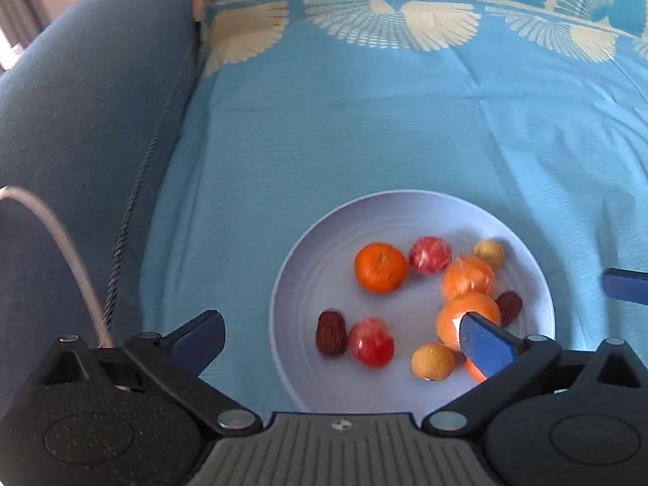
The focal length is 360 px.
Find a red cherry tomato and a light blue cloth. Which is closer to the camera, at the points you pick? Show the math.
Red cherry tomato: pixel (372, 346), depth ~ 21.6 cm
Light blue cloth: pixel (614, 162), depth ~ 32.6 cm
Comparison: 21.6 < 32.6
Closer to the camera: red cherry tomato
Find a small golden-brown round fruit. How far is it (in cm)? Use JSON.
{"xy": [431, 359], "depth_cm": 20.8}
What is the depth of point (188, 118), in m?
0.378
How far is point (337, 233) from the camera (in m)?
0.269
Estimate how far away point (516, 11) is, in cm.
49.1
